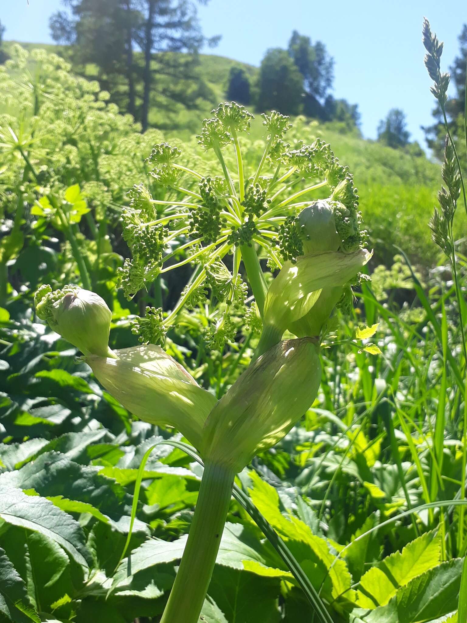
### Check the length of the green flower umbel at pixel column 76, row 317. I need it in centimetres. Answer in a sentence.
Tip to tip, the green flower umbel at pixel column 76, row 317 measures about 5.3cm.

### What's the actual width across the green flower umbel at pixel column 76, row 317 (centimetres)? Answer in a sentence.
To grasp the green flower umbel at pixel column 76, row 317, the gripper must open about 2.9cm.

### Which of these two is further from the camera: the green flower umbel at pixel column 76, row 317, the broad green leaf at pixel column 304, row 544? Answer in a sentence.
Comparing the green flower umbel at pixel column 76, row 317 with the broad green leaf at pixel column 304, row 544, the object at greater depth is the broad green leaf.

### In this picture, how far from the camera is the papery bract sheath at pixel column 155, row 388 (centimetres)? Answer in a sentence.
Along the camera's viewing axis, the papery bract sheath at pixel column 155, row 388 is 35.3cm out.

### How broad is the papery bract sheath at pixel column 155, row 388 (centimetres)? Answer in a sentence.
The physical width of the papery bract sheath at pixel column 155, row 388 comes out to 3.5cm.

